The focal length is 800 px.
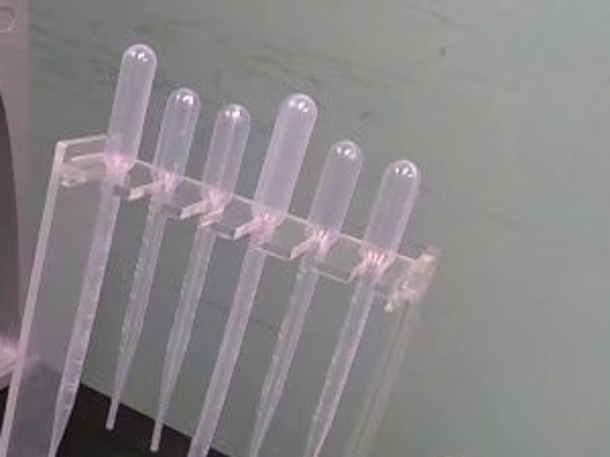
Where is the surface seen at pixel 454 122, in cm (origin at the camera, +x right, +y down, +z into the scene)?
(12.0, -8.7, 67.3)

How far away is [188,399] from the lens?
2.734 feet

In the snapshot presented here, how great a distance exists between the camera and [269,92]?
0.73 meters

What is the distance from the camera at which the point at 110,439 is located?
45.2 cm

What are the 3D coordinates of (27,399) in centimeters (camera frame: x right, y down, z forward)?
(-12.8, 7.9, 35.9)

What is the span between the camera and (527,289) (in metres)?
0.69

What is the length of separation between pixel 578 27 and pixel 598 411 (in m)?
0.31

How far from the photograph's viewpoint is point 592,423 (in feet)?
2.27

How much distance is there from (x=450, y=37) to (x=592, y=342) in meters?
0.27

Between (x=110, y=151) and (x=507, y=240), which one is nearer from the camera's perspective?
(x=110, y=151)

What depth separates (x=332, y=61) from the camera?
2.289 ft

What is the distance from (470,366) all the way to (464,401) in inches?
1.34

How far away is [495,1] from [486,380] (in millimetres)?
319

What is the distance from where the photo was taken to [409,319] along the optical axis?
303 millimetres

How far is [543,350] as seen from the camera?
27.26 inches

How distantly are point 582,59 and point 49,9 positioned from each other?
50.4 centimetres

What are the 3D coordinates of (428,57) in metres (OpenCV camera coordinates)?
(0.099, -0.140, 0.669)

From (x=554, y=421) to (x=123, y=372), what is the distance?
46.0 centimetres

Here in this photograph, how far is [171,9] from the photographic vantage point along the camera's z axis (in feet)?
2.43
